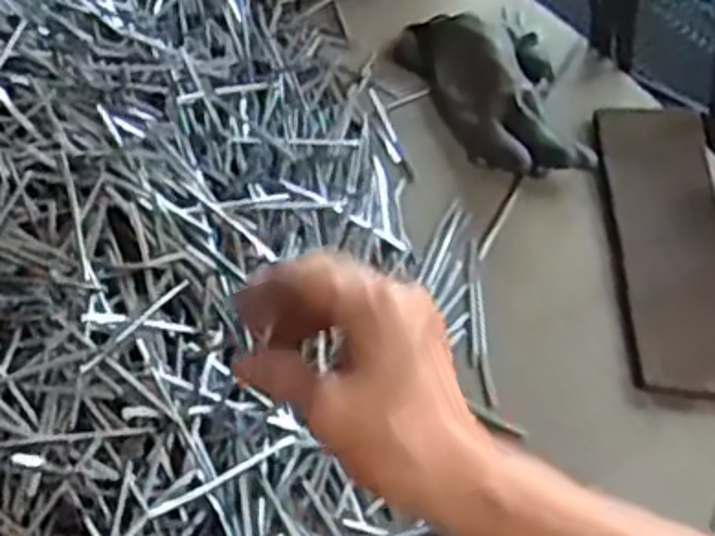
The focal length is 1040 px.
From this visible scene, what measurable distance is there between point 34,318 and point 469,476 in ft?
1.117

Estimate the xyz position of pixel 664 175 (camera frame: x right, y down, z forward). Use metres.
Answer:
(0.232, -0.071, 0.799)

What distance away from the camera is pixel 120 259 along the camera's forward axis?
673 mm

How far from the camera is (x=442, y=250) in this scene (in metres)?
0.769

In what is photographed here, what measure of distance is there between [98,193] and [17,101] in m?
0.095

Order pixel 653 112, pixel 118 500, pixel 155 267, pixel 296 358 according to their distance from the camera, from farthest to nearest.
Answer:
pixel 653 112, pixel 155 267, pixel 118 500, pixel 296 358

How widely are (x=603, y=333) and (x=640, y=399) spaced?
0.171 ft

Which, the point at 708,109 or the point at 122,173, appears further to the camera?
the point at 708,109

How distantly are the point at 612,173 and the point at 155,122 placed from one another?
1.134ft

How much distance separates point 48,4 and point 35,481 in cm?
37.2

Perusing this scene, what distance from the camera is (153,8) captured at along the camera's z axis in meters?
0.798

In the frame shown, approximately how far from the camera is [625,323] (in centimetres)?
73.8

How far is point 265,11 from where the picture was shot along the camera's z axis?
85.6cm

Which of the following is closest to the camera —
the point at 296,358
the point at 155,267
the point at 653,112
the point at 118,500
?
the point at 296,358

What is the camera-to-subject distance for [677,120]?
0.814 metres

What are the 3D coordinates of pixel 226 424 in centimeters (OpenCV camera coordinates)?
(-8.2, 9.8, 64.6)

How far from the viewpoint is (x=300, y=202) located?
0.747 meters

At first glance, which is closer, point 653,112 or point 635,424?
point 635,424

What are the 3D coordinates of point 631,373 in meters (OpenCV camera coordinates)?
(0.185, 0.071, 0.718)

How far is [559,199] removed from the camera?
785 mm

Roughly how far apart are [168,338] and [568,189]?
32.3 centimetres

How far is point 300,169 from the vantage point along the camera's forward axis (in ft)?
2.553

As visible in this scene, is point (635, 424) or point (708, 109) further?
point (708, 109)
